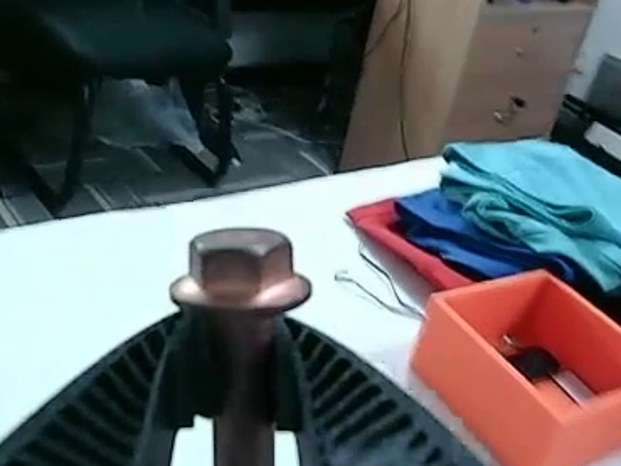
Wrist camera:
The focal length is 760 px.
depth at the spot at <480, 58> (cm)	204.4
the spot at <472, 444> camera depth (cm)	43.8
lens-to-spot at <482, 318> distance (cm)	48.8
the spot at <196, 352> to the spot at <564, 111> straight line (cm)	290.4
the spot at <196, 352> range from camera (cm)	12.5
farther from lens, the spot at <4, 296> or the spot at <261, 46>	spot at <261, 46>
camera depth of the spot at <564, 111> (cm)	282.9
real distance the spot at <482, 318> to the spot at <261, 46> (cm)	250.4
